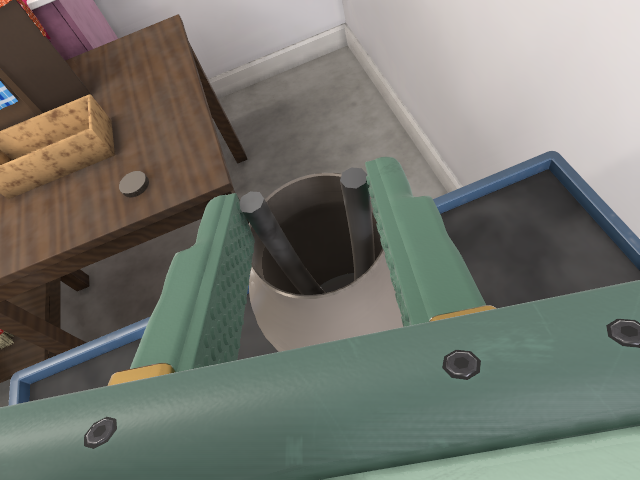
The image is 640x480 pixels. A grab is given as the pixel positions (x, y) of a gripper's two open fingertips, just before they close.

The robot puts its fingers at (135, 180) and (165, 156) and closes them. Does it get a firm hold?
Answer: No

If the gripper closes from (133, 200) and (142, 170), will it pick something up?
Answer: Yes

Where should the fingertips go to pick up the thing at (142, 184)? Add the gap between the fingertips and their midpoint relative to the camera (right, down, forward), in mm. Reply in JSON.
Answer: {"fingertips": [[118, 197], [151, 173]], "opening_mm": 86, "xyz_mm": [-402, -118, 988]}

